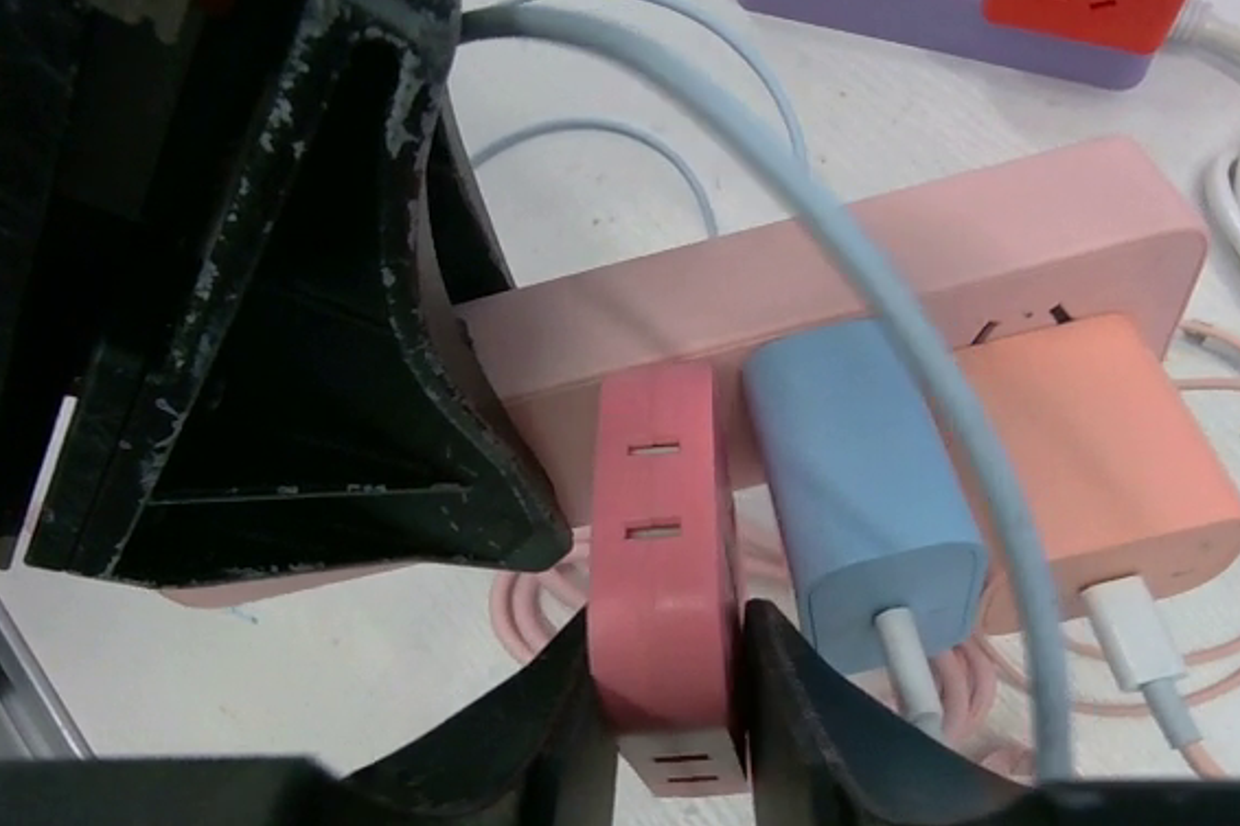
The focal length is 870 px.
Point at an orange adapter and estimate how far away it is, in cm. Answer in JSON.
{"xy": [1133, 496], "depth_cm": 12.1}
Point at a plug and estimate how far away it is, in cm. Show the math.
Position in the image: (1127, 14)
Opposite edges: (986, 15), (1177, 15)
Apparent span = 1177 - 986 = 191 px
Real span ≈ 5.7 cm
Distance = focal length × real span / apparent span = 870 × 5.7 / 191 = 26.0 cm
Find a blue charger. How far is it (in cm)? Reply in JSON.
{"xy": [879, 529], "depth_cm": 11.3}
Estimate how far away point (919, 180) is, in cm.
31.6
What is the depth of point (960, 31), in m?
0.306
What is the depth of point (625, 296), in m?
0.142
